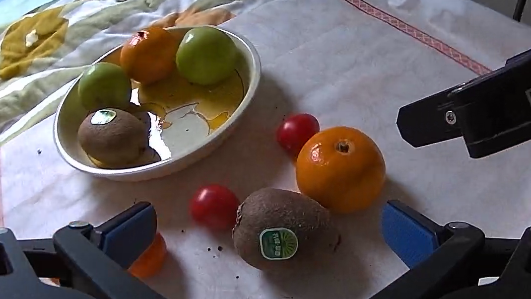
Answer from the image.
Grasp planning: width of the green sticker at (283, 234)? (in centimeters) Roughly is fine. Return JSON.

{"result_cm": 2}

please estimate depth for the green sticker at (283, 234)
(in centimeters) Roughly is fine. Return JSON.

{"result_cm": 19}

